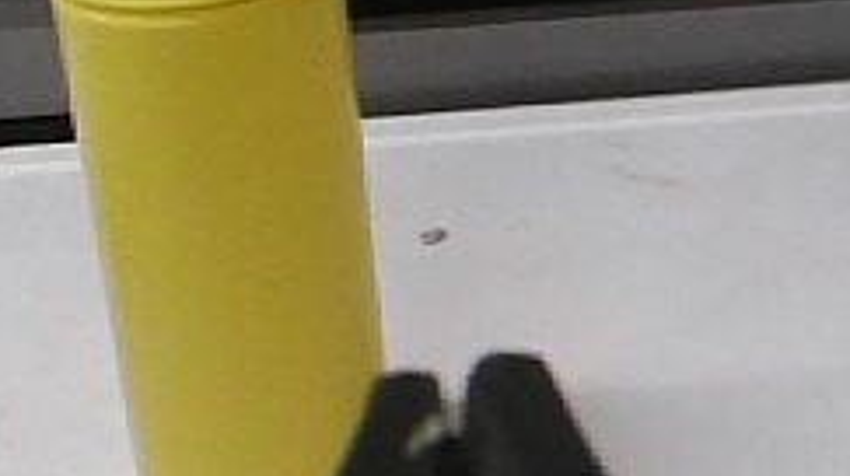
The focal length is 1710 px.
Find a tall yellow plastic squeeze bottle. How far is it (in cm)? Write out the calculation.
Position in the image: (215, 239)
Opposite edges: (75, 116), (354, 66)
Span in pixels = sqrt((354 - 75)**2 + (116 - 66)**2) = 283 px
Real span ~ 5.9 cm
Depth = focal length * real span / span in pixels = 1710 * 5.9 / 283 = 35.7 cm
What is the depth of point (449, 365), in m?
0.459
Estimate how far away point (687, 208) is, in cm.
52.8
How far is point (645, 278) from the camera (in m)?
0.493
